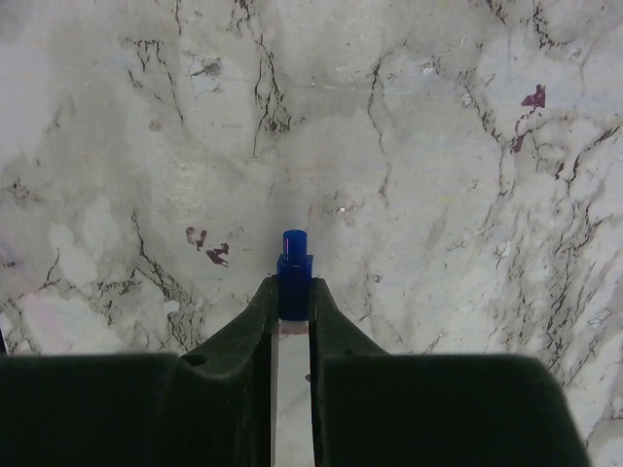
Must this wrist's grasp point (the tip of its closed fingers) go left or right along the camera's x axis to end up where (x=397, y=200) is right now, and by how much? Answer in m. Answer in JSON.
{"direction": "right", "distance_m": 0.039}

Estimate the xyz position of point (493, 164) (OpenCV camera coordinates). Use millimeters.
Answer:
(71, -28, 150)

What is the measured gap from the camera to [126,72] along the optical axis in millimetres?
129

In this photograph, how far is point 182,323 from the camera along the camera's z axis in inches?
6.63

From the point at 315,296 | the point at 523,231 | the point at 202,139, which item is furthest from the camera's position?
the point at 523,231

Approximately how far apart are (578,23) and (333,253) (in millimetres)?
121

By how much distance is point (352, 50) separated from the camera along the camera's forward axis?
0.428ft

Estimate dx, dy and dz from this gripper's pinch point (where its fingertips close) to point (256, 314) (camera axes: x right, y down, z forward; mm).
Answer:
(-10, 2, -46)

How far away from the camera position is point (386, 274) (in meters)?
0.17

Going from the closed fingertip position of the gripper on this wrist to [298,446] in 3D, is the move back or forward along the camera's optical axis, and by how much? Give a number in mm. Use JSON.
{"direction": "forward", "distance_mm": 54}

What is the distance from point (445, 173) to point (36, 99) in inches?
5.92

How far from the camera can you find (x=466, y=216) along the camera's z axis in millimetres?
158

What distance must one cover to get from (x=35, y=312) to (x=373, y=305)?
0.480 ft

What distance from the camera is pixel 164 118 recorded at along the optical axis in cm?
13.5

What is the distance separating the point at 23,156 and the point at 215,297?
0.289ft

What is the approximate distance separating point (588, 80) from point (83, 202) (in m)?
0.20

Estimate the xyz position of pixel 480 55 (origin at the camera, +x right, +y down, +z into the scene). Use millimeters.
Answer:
(59, -64, 134)

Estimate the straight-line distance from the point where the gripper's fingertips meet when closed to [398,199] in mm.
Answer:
52

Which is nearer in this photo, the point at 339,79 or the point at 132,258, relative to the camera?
the point at 339,79

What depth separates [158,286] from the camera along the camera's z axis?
16.1 cm

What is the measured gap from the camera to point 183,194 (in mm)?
146

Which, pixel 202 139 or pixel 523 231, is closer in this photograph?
pixel 202 139

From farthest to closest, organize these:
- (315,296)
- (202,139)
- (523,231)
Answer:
(523,231)
(202,139)
(315,296)

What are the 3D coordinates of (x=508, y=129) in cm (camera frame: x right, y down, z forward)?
(7.4, -4.1, 14.5)

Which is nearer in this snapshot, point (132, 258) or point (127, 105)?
point (127, 105)

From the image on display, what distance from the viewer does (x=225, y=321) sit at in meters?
0.17

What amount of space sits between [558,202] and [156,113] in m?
0.16
